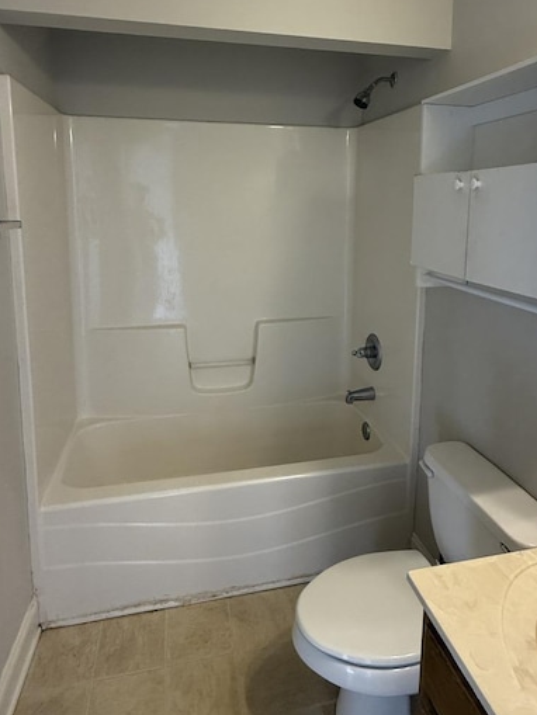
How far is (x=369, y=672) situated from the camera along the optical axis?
1462mm

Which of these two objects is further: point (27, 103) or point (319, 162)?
point (319, 162)

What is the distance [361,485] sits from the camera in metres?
2.23

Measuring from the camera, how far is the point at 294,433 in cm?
290

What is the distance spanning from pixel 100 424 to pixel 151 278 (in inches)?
30.3

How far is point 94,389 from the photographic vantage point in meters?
2.73

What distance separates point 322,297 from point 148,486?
1.36 m

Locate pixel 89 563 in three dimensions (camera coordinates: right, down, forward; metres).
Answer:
(-0.66, 0.73, 2.09)

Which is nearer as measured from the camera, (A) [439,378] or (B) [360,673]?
(B) [360,673]

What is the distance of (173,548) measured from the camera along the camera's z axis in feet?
6.98

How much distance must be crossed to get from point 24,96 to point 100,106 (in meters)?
0.68

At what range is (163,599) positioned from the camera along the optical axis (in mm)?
2189

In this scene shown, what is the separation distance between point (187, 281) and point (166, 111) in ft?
2.87

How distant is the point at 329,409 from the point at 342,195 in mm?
1186

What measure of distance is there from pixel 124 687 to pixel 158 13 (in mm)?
2143

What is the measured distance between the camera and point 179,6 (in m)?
1.41

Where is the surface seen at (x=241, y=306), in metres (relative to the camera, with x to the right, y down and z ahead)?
(-0.15, -0.30, 2.78)

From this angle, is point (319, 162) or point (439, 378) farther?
point (319, 162)

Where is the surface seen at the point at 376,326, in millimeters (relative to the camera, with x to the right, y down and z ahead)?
(526, -172, 2474)

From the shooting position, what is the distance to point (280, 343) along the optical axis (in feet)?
9.42

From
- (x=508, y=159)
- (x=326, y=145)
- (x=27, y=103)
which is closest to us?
(x=508, y=159)

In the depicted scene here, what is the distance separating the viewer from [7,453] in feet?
5.75

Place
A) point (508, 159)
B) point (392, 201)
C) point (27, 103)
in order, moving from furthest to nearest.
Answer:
point (392, 201)
point (27, 103)
point (508, 159)
